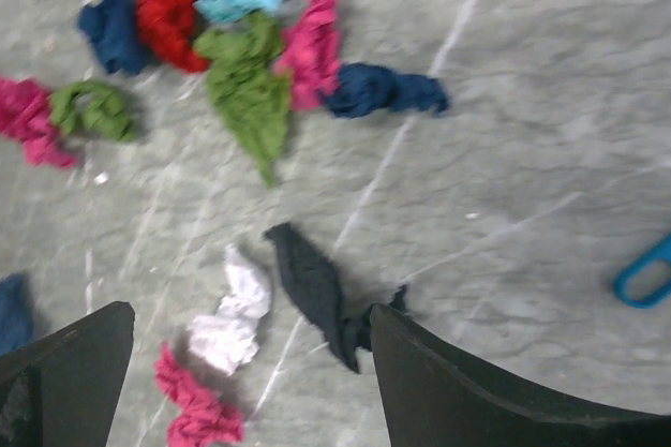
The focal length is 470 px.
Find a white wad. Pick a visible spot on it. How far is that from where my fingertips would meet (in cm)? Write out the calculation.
Where the fingertips would meet: at (248, 313), depth ≈ 14.9 cm
White wad: at (222, 331), depth ≈ 24.3 cm
Ahead = object depth − fingertip depth = 24.3 − 14.9 = 9.4 cm
Right of the fingertips ≈ -1.7 cm
Down from the fingertips ≈ 2.1 cm
Total distance = √(ahead² + right² + down²) = √(9.4² + (-1.7)² + 2.1²) = 9.8 cm
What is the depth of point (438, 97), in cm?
20.5
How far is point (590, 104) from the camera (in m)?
0.204
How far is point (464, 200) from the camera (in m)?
0.223
